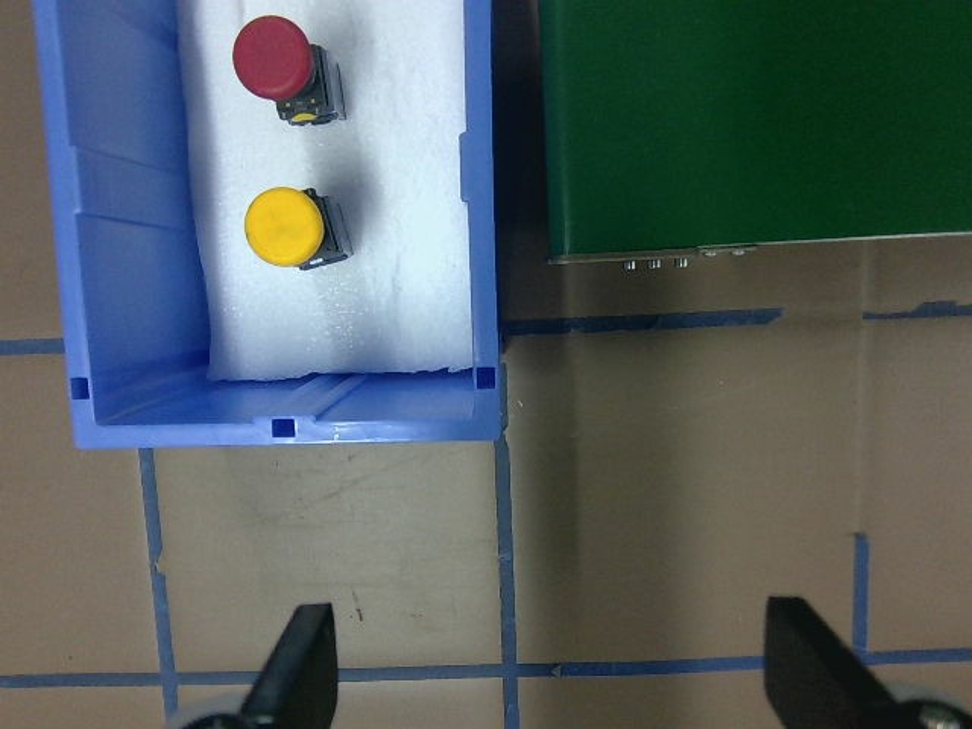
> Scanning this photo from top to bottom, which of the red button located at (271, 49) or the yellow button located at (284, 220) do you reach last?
the yellow button
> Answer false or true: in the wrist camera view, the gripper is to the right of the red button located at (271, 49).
true
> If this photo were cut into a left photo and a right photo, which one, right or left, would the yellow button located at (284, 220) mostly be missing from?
right
